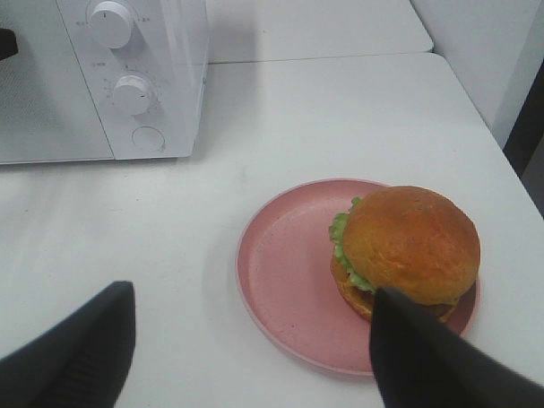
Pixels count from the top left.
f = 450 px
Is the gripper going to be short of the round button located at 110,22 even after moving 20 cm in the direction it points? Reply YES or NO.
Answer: YES
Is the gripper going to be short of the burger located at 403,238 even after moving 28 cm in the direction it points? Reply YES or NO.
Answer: NO
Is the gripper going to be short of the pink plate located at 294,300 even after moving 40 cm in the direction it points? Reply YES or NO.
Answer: NO
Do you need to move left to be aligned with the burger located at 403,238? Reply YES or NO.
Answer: NO
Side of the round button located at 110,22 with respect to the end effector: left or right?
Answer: left
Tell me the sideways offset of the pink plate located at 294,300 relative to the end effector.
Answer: right: 4 cm
